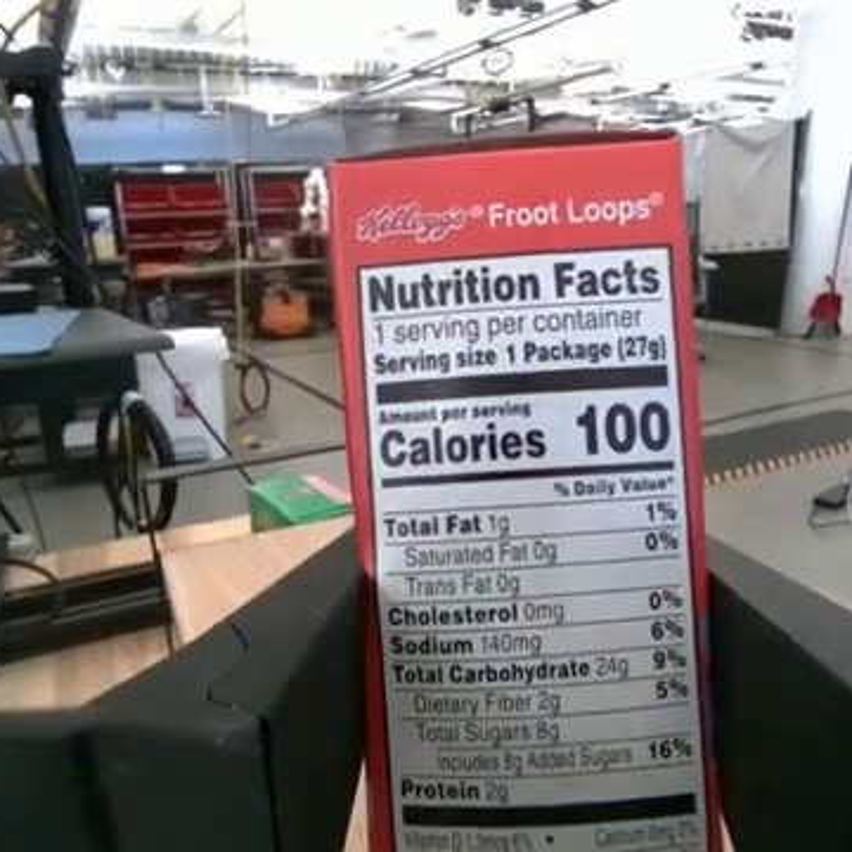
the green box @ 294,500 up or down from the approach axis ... down
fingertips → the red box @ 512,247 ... 1.8in
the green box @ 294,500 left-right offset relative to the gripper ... 3.9in to the left
